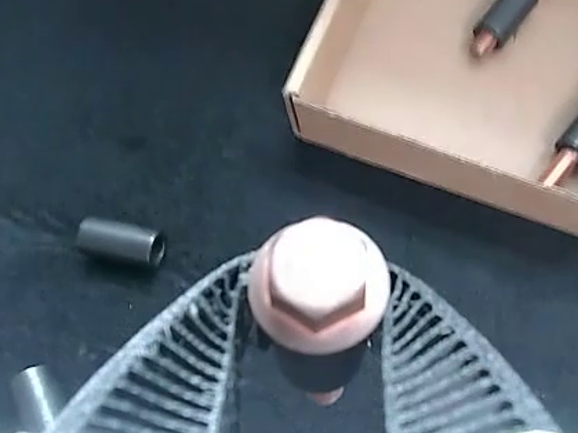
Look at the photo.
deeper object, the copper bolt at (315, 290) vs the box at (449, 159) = the box
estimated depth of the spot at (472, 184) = 263 mm
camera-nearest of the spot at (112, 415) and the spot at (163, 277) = the spot at (112, 415)
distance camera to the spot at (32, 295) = 289 mm
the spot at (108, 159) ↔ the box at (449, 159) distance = 162 mm
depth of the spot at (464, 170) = 255 mm
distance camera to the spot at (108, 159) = 306 mm
